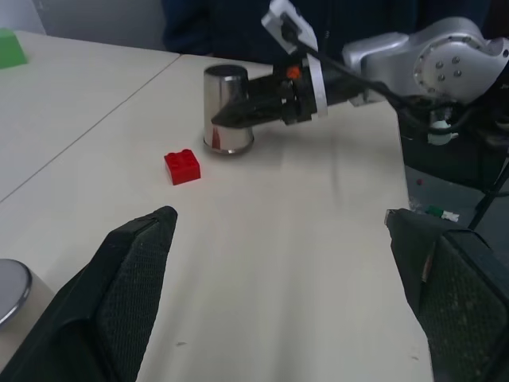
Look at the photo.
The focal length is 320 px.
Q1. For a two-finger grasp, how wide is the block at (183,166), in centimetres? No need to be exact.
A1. approx. 3cm

